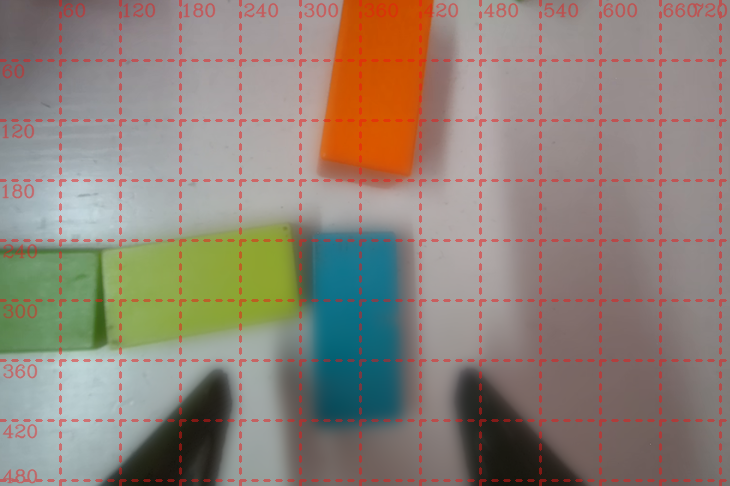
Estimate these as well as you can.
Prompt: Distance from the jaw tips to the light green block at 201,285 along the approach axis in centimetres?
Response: 1.9 cm

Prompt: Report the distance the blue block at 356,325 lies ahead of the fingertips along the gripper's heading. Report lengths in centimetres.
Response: 1.7 cm

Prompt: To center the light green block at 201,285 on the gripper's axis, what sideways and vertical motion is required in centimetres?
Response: 4.8 cm to the left, 1.9 cm up

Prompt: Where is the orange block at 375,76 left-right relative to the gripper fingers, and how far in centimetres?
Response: 0.8 cm to the right

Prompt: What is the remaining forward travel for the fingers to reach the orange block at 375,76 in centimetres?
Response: 4.5 cm

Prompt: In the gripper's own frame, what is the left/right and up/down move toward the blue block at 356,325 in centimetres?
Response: 0.2 cm to the right, 0.5 cm up

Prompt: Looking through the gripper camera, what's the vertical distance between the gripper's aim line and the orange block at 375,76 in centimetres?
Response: 7.6 cm up

